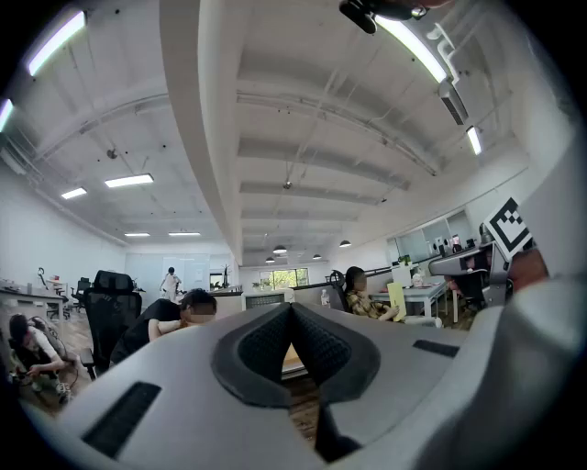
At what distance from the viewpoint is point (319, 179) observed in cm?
367.0

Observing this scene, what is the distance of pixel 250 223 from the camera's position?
17.113ft

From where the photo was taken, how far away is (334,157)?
9.535ft

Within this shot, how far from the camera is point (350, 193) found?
4472 millimetres

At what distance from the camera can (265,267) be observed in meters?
5.971

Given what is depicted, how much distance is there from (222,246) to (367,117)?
229.07 inches

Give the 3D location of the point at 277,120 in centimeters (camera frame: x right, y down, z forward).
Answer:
(-22.1, -198.0, 195.6)

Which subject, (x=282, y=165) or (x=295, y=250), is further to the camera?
(x=295, y=250)

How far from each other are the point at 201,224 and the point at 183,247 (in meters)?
1.312

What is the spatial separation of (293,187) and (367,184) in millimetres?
2365

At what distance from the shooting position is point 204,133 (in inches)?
31.07

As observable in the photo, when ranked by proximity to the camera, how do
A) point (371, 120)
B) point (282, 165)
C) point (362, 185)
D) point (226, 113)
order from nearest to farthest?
point (226, 113)
point (371, 120)
point (282, 165)
point (362, 185)

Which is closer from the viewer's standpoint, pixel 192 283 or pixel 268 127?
pixel 268 127

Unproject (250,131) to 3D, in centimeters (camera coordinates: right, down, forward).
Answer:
(-71.8, -190.2, 211.2)

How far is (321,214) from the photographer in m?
5.456

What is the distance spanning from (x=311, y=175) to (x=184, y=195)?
3599 mm

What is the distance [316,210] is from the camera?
5.272 metres

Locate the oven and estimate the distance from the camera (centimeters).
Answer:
(265, 298), 103.5 centimeters
